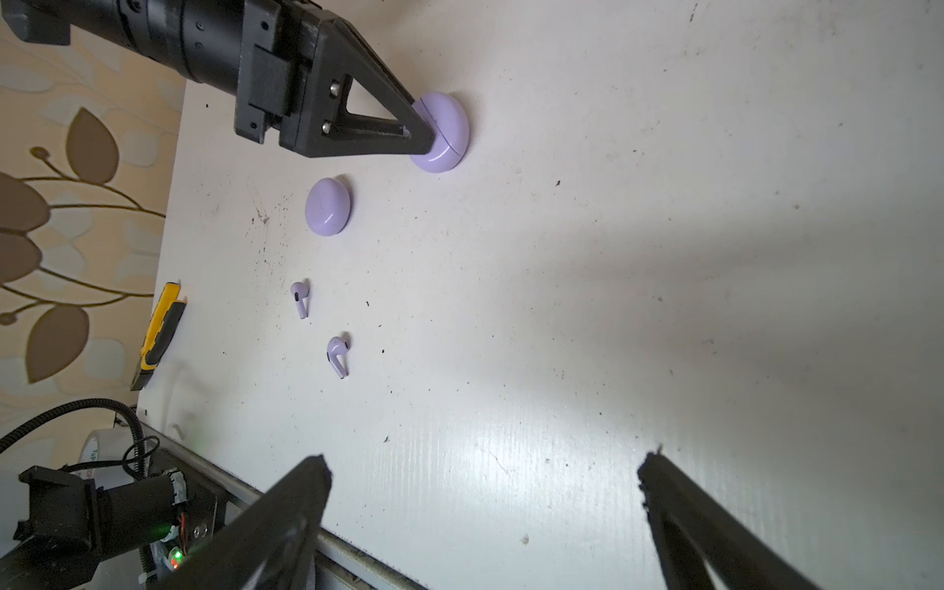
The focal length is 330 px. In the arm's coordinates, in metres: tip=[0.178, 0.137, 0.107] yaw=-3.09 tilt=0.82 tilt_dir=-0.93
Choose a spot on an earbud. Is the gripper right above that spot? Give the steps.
Earbud: at (339, 347)
Spot straight below the gripper: (574, 416)
Gap right in the picture ≈ -0.192 m
Gap up in the picture ≈ 0.036 m
Picture right, in the arm's axes = (cos(yaw), sin(yaw)) = (cos(-3.09), sin(-3.09)) = (-0.999, -0.052)
Picture up, in the arm's axes = (-sin(yaw), cos(yaw)) = (0.052, -0.999)
Move = gap right · picture right + gap up · picture up = -0.192 · (-0.999, -0.052) + 0.036 · (0.052, -0.999) = (0.194, -0.026) m
Goal = tip + move = (0.178, 0.137) + (0.194, -0.026) = (0.372, 0.111) m
Distance to move = √(0.194² + (-0.026)²) = 0.196 m
Lined up (within 0.02 m)? 0.196 ≥ 0.02, so no
